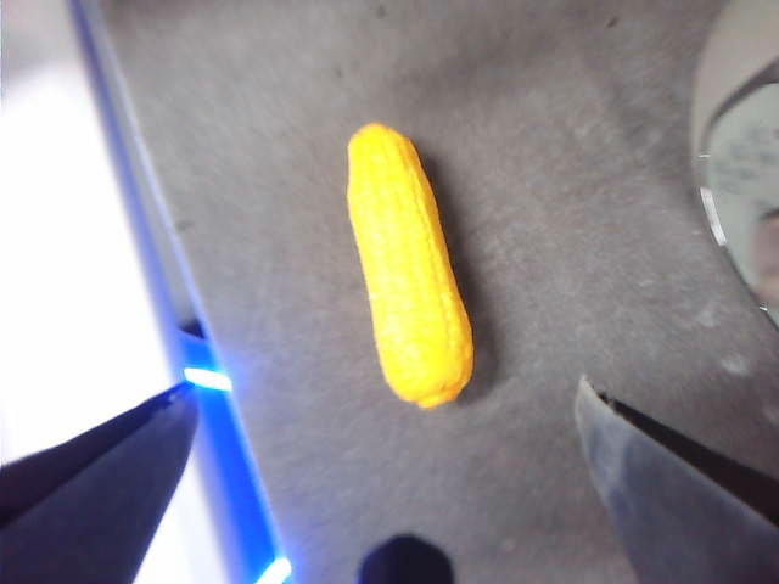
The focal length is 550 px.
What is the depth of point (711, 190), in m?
0.200
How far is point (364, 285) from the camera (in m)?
0.267
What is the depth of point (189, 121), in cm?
29.6
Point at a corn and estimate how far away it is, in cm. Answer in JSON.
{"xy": [408, 269], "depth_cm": 23.0}
